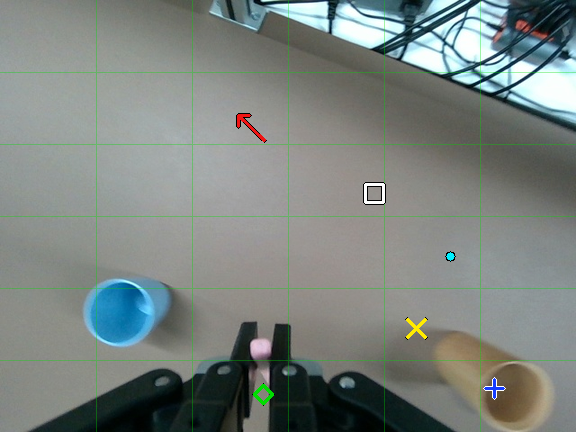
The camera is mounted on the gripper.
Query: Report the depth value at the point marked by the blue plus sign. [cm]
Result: Approximately 46.9 cm.
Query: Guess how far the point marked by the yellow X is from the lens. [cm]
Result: Approximately 51.9 cm.
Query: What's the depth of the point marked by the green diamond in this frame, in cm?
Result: Approximately 51.3 cm.
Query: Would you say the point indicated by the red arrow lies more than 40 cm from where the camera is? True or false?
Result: True.
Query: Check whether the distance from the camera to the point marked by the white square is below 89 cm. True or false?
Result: True.
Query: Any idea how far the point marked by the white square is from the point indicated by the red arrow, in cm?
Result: Approximately 24.0 cm.
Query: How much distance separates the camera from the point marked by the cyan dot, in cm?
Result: Approximately 52.6 cm.
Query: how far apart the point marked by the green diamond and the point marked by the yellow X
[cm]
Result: Approximately 24.8 cm.
